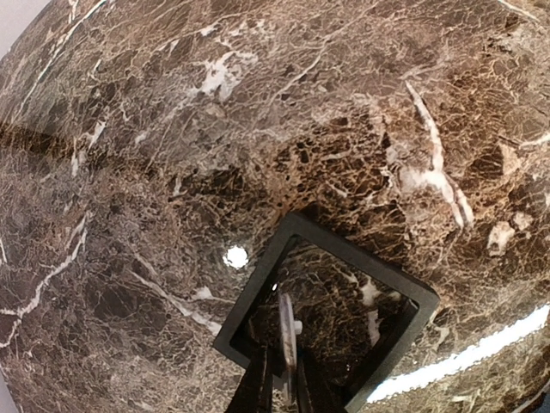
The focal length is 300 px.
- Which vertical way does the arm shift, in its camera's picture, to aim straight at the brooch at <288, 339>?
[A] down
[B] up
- [B] up
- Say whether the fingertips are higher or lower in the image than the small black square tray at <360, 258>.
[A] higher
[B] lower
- [B] lower
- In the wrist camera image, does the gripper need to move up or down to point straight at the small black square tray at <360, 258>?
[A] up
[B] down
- [A] up
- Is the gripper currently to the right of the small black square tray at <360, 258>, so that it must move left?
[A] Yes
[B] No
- [B] No
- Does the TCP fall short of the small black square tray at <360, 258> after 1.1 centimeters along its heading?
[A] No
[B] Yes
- [B] Yes
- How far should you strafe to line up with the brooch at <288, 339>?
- right by 0.3 centimeters
